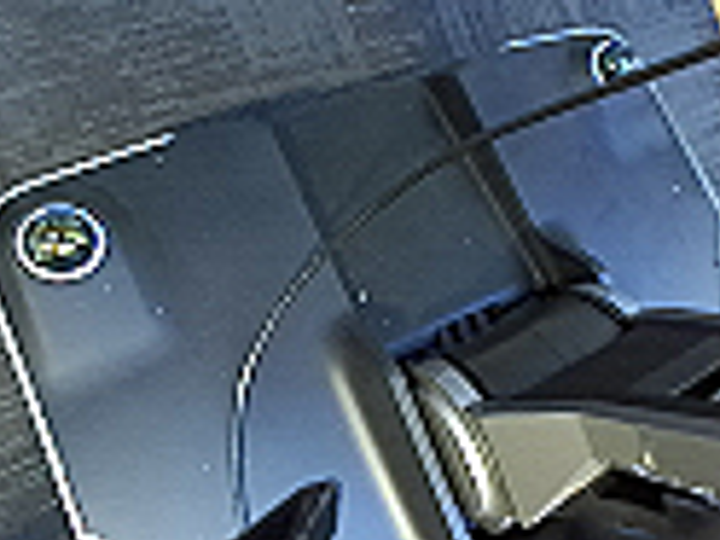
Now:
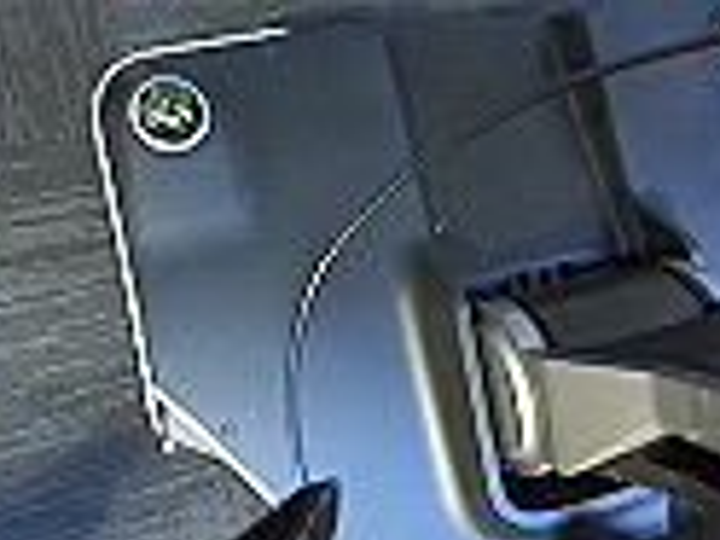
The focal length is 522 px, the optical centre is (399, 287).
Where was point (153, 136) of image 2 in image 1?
[47, 268]
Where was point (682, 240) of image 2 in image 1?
[588, 265]
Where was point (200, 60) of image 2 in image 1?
[85, 183]
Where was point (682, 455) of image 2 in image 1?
[631, 484]
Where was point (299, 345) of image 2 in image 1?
[239, 451]
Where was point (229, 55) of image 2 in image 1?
[116, 170]
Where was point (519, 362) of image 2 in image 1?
[461, 422]
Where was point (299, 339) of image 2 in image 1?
[237, 445]
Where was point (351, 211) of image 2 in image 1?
[270, 301]
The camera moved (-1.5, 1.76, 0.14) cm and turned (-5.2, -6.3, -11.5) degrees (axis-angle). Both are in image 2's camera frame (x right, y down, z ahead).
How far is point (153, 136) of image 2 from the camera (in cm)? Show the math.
Match in image 1: (47, 268)
Lens distortion: small
Without the rotation = (47, 268) rotated by (5.2, 6.3, 11.5) degrees = (136, 162)
Shift in y = 162 - 136 = 26 px
Pixels from centre = 162 - 287 = -125 px
Depth = (focal length × move down - pixels from centre × move ahead) / shift = (522 × 1.76 - (-125) × 0.14) / 26 = (918.72 - (-17.5)) / 26 = 936.22 / 26 = 36.0 cm
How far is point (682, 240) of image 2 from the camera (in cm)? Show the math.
Match in image 1: (588, 265)
Lens distortion: small
Without the rotation = (588, 265) rotated by (5.2, 6.3, 11.5) degrees = (662, 262)
Shift in y = 262 - 240 = 22 px
Pixels from centre = 262 - 287 = -25 px
Depth = (focal length × move down - pixels from centre × move ahead) / shift = (522 × 1.76 - (-25) × 0.14) / 22 = (918.72 - (-3.5)) / 22 = 922.22 / 22 = 41.9 cm
